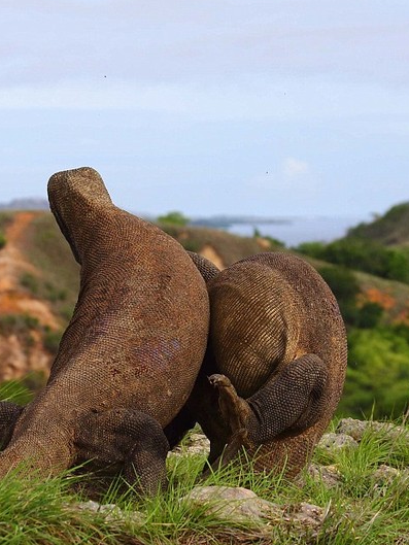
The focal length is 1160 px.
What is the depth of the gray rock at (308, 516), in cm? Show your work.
Edge pixels: (283, 509), (323, 523)
Physical size ≈ 20.0 cm
Size in the image = √((323 − 283)² + (523 − 509)²) = 42 px
Distance from the camera = focal length × physical size ÷ size in the image = 1160 × 20.0 ÷ 42 = 552.4 cm
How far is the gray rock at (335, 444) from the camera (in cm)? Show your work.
Edge pixels: (318, 442), (358, 445)
Physical size ≈ 29.7 cm
Size in the image = √((358 − 318)² + (445 − 442)²) = 40 px
Distance from the camera = focal length × physical size ÷ size in the image = 1160 × 29.7 ÷ 40 = 861.3 cm
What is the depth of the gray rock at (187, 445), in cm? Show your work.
Edge pixels: (169, 451), (210, 449)
Physical size ≈ 29.9 cm
Size in the image = √((210 − 169)² + (451 − 449)²) = 41 px
Distance from the camera = focal length × physical size ÷ size in the image = 1160 × 29.9 ÷ 41 = 846.0 cm
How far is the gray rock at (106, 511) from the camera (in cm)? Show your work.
Edge pixels: (67, 505), (145, 517)
Physical size ≈ 34.9 cm
Size in the image = √((145 − 67)² + (517 − 505)²) = 79 px
Distance from the camera = focal length × physical size ÷ size in the image = 1160 × 34.9 ÷ 79 = 512.5 cm
